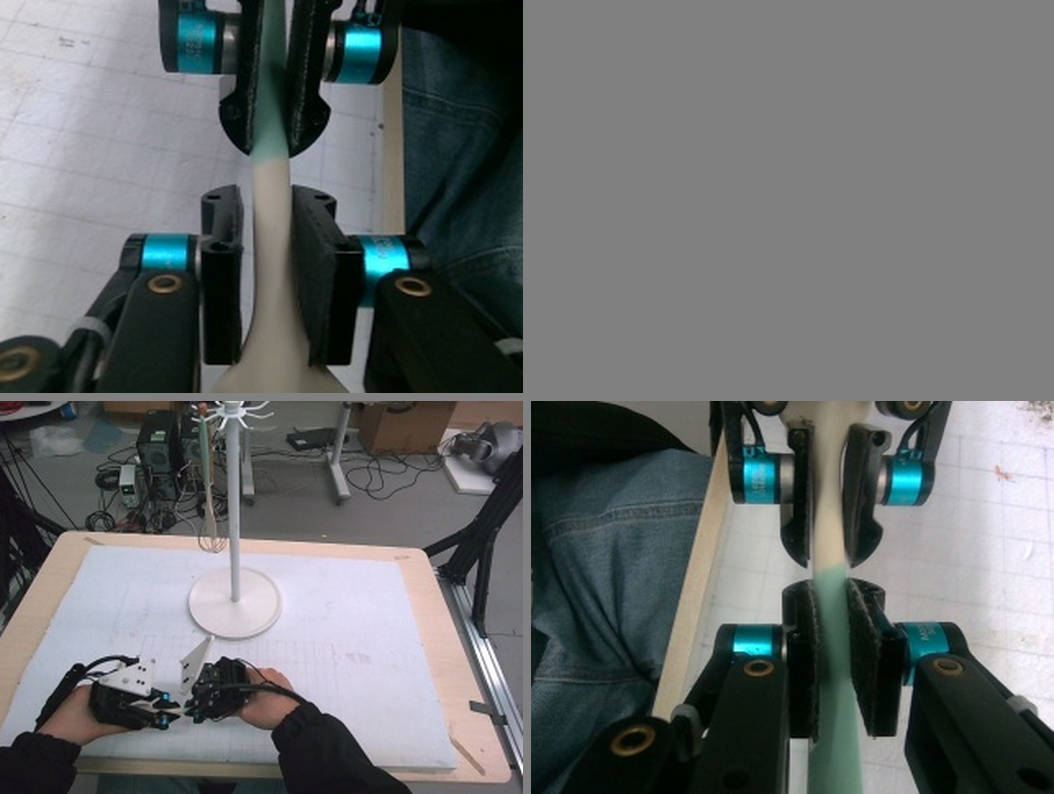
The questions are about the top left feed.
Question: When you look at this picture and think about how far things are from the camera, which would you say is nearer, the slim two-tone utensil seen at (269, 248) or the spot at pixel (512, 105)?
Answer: the slim two-tone utensil seen at (269, 248)

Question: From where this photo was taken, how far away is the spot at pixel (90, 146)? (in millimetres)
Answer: about 173 millimetres

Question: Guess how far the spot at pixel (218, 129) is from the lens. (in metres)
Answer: about 0.186 metres

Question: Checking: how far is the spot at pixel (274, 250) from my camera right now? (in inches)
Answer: about 3.5 inches

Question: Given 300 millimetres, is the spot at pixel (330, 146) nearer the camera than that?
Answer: yes

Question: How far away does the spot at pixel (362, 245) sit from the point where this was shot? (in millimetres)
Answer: about 78 millimetres

